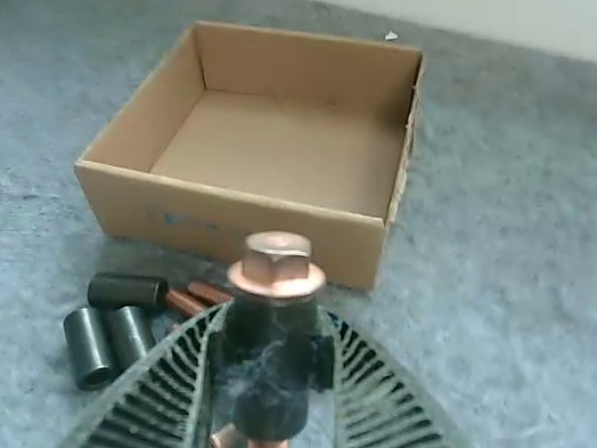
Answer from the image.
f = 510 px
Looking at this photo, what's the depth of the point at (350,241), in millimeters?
approx. 230 mm
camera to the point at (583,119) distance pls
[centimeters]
approx. 34.5 cm
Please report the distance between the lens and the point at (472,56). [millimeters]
approx. 396 mm
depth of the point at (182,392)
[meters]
approx. 0.091 m
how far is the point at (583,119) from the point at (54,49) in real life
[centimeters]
approx. 40.7 cm
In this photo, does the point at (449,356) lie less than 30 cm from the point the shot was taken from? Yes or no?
yes
